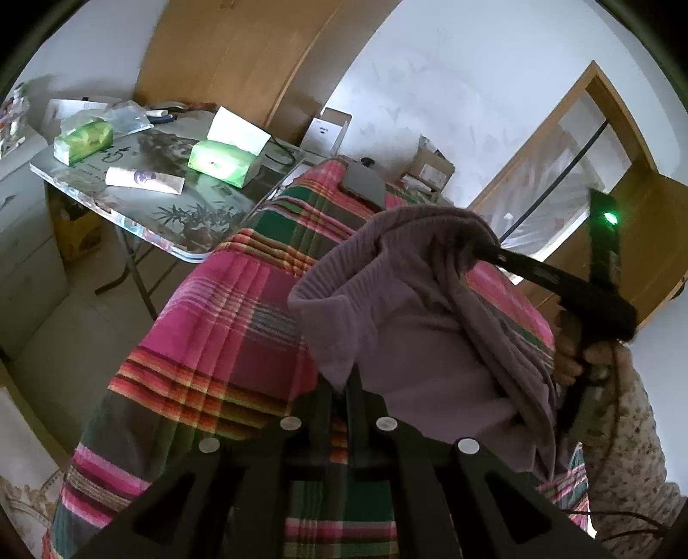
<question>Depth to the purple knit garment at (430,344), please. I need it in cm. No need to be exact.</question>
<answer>22</answer>
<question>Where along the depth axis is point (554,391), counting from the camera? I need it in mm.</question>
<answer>271</answer>
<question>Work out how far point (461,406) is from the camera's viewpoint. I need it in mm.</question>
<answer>191</answer>
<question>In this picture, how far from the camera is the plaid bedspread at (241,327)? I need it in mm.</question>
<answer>155</answer>
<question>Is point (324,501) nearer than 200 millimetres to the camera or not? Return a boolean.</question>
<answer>true</answer>
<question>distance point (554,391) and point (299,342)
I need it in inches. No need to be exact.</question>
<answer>14</answer>
